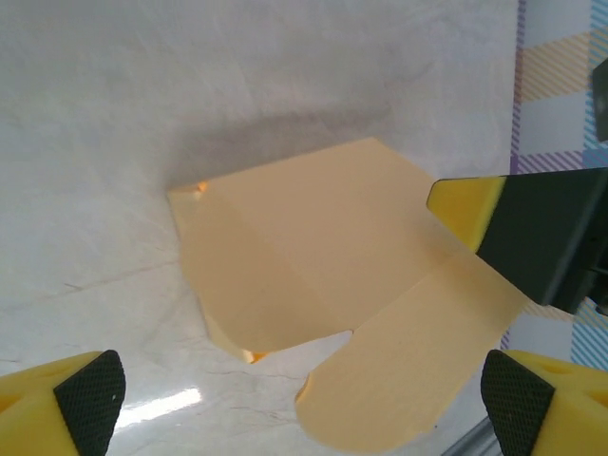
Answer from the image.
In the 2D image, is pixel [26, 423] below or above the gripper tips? Below.
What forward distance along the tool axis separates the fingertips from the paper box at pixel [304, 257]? Approx. 75 mm.
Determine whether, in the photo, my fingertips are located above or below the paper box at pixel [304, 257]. Below.
